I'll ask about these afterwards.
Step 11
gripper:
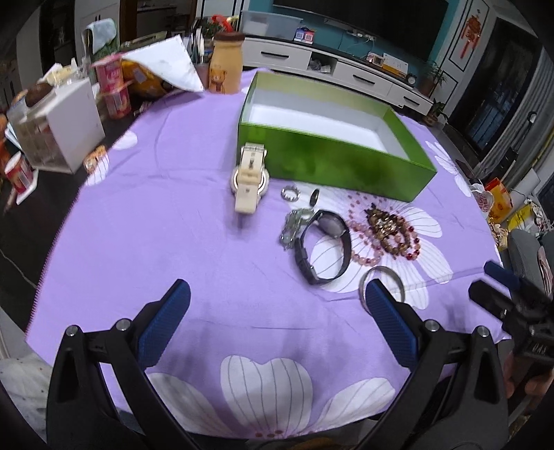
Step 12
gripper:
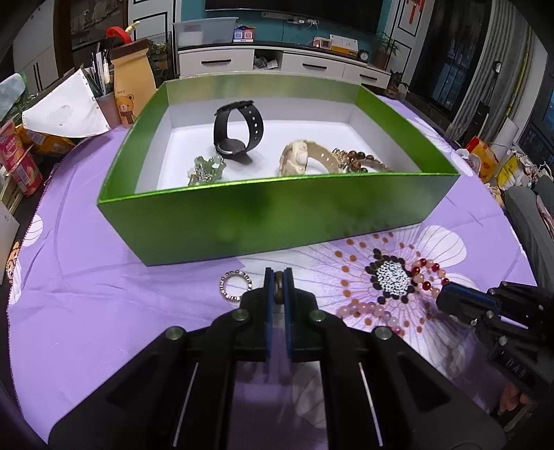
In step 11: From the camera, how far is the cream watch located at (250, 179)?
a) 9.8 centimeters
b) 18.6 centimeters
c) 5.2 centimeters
b)
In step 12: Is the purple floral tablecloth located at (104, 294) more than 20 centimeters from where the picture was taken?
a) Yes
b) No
b)
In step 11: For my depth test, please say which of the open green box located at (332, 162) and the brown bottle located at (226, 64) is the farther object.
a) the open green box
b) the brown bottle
b)
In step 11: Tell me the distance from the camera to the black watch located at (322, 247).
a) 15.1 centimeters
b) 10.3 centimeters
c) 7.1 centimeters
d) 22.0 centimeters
d)
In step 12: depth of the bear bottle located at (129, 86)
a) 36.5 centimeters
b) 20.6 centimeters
b)
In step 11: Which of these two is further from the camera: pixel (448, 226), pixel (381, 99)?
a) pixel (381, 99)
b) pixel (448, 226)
a)
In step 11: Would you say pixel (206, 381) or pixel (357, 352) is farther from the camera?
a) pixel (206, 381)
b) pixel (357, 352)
b)
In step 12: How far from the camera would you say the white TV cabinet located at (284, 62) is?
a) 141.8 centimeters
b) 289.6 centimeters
a)
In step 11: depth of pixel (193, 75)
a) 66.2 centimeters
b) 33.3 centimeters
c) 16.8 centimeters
b)
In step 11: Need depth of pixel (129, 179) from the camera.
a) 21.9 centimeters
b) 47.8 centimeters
a)
